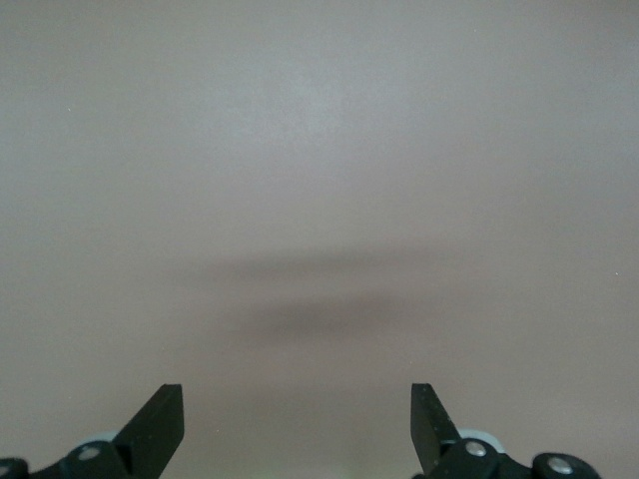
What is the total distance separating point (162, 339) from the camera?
23.57 inches

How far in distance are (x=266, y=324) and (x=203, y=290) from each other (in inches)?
4.27

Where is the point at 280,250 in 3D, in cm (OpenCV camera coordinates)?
(-6.3, 1.1, 57.5)

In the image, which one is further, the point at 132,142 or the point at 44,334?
the point at 44,334

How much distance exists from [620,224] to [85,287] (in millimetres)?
812

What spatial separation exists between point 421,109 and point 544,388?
0.49m

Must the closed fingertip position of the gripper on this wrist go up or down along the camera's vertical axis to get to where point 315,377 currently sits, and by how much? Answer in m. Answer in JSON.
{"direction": "down", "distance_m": 0.151}

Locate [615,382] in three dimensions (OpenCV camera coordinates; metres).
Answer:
(0.478, 0.227, 0.626)

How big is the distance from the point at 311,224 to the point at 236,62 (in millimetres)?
244

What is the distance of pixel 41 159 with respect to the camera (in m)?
0.54

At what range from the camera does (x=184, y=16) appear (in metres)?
0.51

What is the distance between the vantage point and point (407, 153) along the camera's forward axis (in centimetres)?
55.0

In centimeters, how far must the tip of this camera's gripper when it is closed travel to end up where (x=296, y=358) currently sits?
46.1

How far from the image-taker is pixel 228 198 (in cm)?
55.8

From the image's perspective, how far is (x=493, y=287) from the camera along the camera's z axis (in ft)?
1.94

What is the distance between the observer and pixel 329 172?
0.55 meters

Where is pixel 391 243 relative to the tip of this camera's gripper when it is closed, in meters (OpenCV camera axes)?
(0.113, -0.062, 0.412)

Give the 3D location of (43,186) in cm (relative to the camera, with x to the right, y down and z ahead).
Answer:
(-40.0, -8.3, 55.0)

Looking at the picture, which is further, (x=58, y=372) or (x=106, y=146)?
(x=58, y=372)

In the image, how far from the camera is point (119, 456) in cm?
10.7

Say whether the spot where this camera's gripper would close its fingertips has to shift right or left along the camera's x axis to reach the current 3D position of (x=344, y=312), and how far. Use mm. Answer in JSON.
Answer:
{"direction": "right", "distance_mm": 45}

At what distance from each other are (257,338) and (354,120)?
358 millimetres

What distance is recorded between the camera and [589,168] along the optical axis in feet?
1.84

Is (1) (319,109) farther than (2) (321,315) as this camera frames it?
No

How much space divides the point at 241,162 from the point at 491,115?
36.0 centimetres
